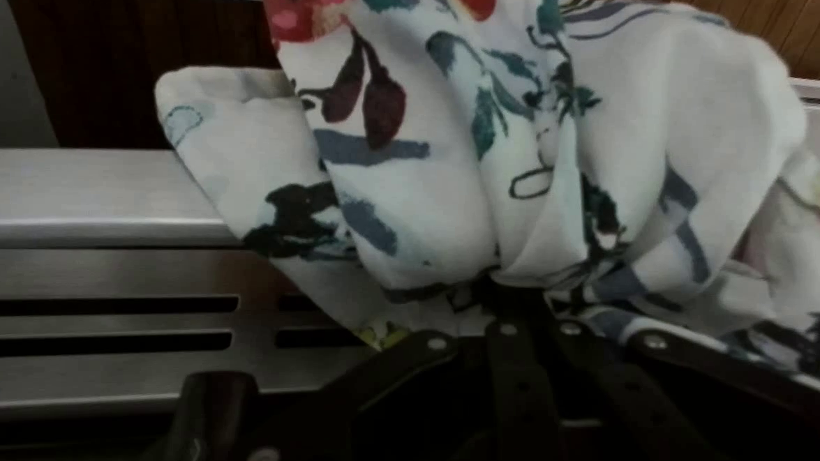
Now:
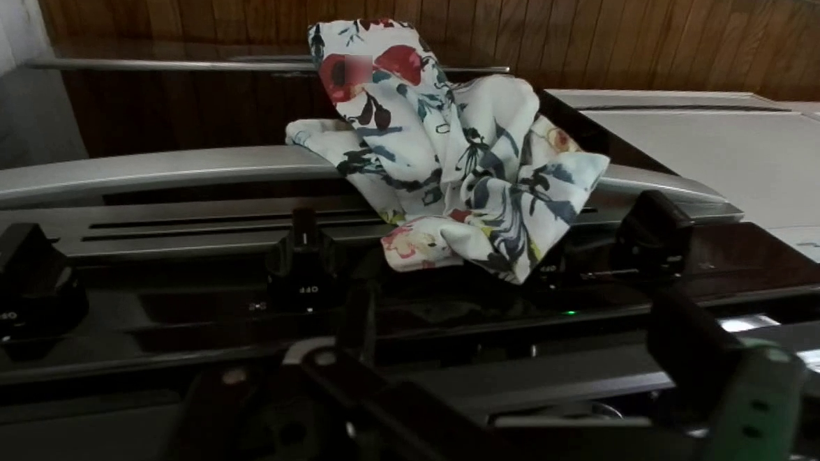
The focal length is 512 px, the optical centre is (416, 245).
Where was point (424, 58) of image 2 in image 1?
out of view
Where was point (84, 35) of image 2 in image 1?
out of view
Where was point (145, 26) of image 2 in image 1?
out of view
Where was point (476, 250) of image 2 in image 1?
out of view
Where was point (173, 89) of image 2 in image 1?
[144, 16]
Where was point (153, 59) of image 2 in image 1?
out of view
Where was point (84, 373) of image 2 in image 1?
out of view
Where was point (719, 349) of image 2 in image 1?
on the gripper
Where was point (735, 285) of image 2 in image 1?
out of view
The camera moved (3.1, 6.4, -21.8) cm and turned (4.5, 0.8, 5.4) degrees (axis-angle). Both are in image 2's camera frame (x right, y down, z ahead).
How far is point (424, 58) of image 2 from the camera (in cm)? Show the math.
In image 1: out of view, so can't triangulate
Depth by eye ≈ 40.6 cm
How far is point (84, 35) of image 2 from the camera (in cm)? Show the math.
In image 1: out of view, so can't triangulate
Depth by eye ≈ 92.7 cm
